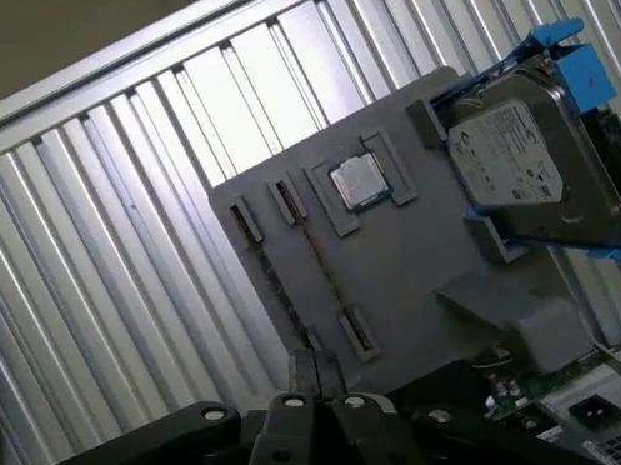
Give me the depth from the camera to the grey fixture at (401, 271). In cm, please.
37 cm
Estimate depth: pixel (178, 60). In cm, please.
35 cm
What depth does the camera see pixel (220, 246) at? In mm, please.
364 mm
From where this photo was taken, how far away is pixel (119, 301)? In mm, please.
362 mm
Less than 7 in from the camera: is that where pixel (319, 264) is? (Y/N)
N
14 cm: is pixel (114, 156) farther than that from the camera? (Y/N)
Y
